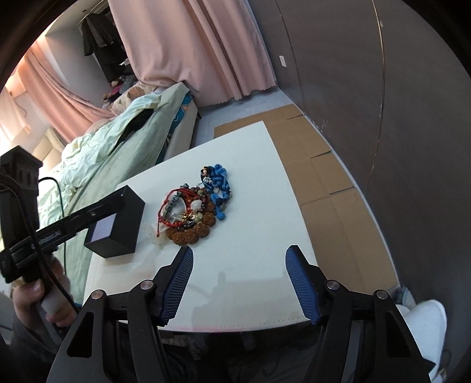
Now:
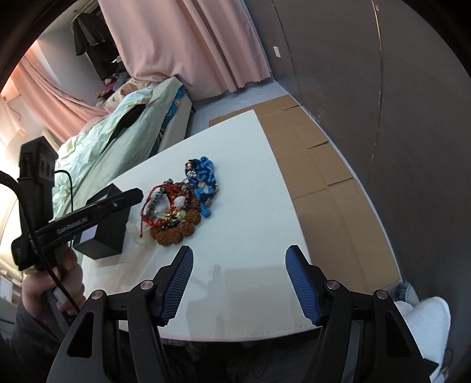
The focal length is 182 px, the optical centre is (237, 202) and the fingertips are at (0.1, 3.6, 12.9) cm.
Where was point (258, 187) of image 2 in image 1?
[268, 194]
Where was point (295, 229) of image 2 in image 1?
[302, 234]
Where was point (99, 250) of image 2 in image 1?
[111, 249]
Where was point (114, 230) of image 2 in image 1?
[129, 229]
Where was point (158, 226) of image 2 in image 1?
[174, 227]
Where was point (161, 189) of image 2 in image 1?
[178, 193]
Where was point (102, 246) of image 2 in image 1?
[116, 244]
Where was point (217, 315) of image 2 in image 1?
[223, 311]
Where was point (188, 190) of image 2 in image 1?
[204, 194]
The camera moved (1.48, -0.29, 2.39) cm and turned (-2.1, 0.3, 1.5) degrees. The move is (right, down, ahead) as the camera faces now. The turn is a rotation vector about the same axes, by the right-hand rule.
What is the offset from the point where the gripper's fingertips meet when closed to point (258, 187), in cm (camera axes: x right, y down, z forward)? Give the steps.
In image 1: (268, 194)
Lens distortion: small
Without the rotation = (268, 194) rotated by (2.1, -0.3, -1.5) degrees = (267, 187)
Parallax in x = 267 - 258 = 9 px, too small to triangulate
Estimated depth ≈ 21.4 cm
Right of the camera = (x - centre x) * depth / focal length = (258 - 237) * 21.4 / 182 = 2.5 cm
Down from the camera = (y - centre y) * depth / focal length = (187 - 202) * 21.4 / 182 = -1.8 cm
From the fingertips = (right, down, depth) - fingertips = (2.5, -1.8, 21.4) - (0.1, 3.6, 12.9) = (2.4, -5.4, 8.5) cm
Between the fingers? no
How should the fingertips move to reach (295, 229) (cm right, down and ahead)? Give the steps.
In image 1: (302, 234)
Lens distortion: small
Without the rotation = (302, 234) rotated by (2.1, -0.3, -1.5) degrees = (301, 225)
Parallax in x = 301 - 295 = 6 px, too small to triangulate
Estimated depth ≈ 16.6 cm
Right of the camera ≈ 5.5 cm
Down from the camera ≈ 2.5 cm
From the fingertips = (right, down, depth) - fingertips = (5.5, 2.5, 16.6) - (0.1, 3.6, 12.9) = (5.4, -1.1, 3.7) cm
Between the fingers? no
